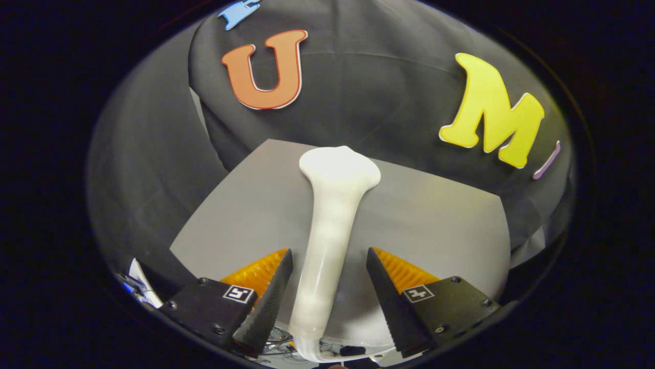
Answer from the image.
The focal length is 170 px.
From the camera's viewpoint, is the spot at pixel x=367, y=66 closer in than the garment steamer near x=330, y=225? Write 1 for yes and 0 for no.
0
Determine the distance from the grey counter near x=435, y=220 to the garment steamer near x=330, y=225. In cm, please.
12.2 cm
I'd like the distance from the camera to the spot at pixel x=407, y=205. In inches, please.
6.8 in
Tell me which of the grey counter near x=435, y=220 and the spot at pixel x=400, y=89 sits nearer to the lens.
The grey counter near x=435, y=220
